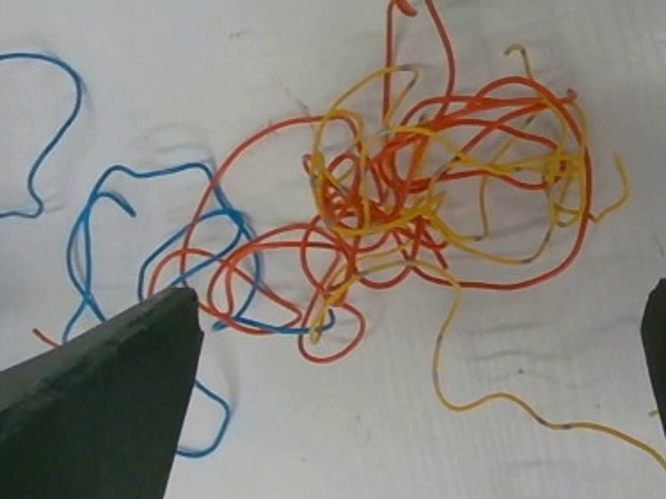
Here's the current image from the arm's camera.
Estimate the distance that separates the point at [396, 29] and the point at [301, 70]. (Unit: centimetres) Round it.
4 centimetres
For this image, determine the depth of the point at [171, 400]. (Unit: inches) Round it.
6 inches
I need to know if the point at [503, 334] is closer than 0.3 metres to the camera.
yes
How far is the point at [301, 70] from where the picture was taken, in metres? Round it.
0.27 metres
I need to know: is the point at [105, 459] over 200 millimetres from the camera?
no
